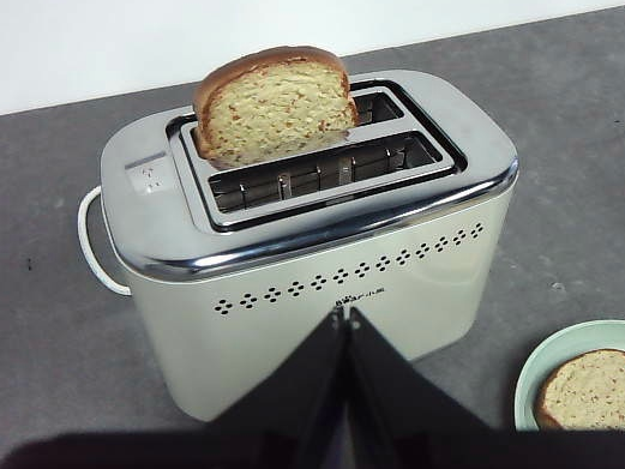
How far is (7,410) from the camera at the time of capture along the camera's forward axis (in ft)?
1.394

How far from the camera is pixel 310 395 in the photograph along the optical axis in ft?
0.294

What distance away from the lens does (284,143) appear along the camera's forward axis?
35.9 cm

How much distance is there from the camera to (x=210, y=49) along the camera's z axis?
0.739 meters

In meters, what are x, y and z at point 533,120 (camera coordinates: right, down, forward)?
(0.282, -0.146, 0.680)

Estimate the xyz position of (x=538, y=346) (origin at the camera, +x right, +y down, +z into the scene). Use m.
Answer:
(0.188, 0.093, 0.448)

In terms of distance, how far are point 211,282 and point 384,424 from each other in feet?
0.702

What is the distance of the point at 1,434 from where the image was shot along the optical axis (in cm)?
41.1

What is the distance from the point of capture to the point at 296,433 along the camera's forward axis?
3.07 inches

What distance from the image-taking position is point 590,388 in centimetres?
39.7

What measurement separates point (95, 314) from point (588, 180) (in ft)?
1.715

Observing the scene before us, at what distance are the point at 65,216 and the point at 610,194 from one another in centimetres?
57.6

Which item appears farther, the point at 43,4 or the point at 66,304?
the point at 43,4

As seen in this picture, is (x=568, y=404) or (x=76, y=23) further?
(x=76, y=23)

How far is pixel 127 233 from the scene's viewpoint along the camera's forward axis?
30.1 cm

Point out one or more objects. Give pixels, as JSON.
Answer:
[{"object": "white cord", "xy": [85, 241]}]

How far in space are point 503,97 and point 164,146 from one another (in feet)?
1.728

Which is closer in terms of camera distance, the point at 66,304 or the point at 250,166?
the point at 250,166
